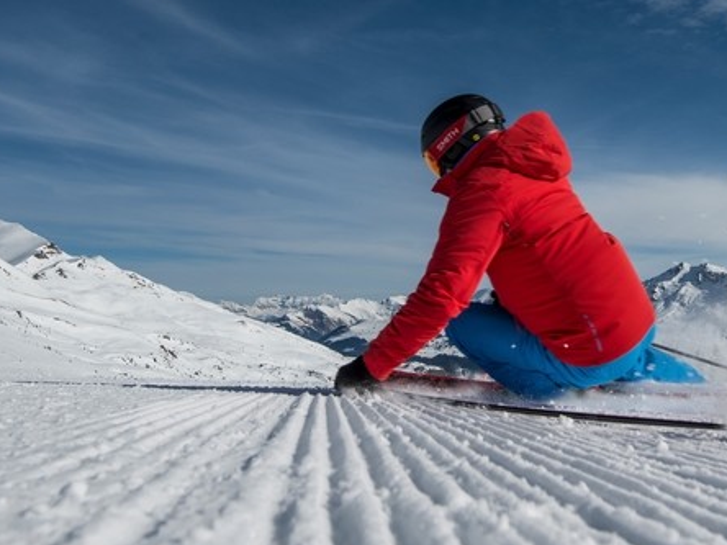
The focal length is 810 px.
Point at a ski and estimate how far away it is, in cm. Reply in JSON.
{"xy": [568, 406], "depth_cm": 199.2}
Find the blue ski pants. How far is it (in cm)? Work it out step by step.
Position in the image: (549, 369)
Edges: (451, 339), (699, 382)
Span in pixels = √((699 - 451)² + (382 - 339)²) = 252 px
True span ≈ 69.8 cm
Depth = focal length · true span / span in pixels = 810 · 69.8 / 252 = 224.4 cm
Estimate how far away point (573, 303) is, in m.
1.98
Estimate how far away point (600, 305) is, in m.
1.97
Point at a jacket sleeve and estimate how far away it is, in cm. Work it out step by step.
Position in the image: (442, 280)
Edges: (377, 378), (495, 200)
Span in pixels = √((495 - 377)² + (378 - 200)²) = 214 px
True span ≈ 51.2 cm
Depth = focal length · true span / span in pixels = 810 · 51.2 / 214 = 193.8 cm
